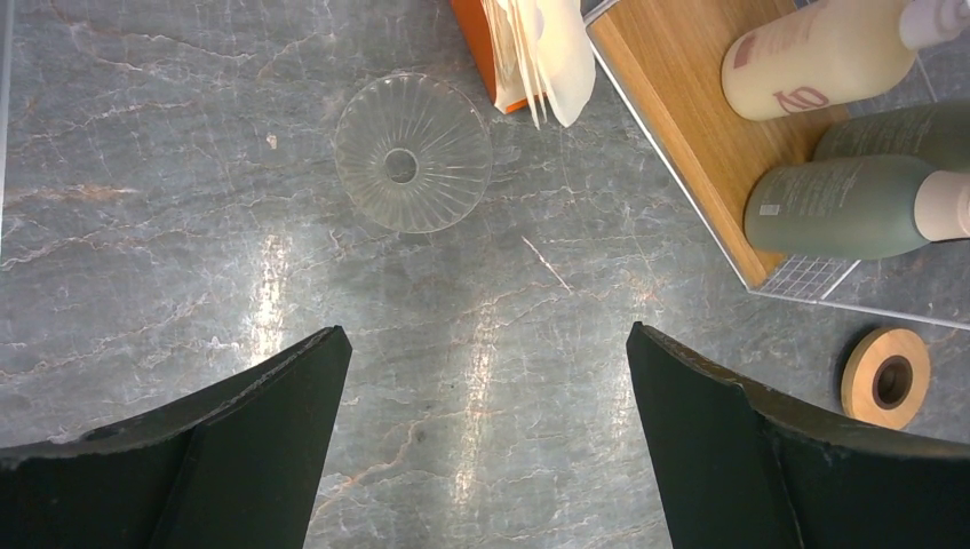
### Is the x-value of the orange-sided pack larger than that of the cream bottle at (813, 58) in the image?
no

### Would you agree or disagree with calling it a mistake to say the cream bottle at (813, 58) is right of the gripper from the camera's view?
disagree

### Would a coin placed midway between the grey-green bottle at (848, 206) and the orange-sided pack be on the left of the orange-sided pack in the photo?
no

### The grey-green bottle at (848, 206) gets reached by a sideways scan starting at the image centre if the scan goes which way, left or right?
right

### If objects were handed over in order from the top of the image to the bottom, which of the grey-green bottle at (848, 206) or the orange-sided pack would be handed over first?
the orange-sided pack

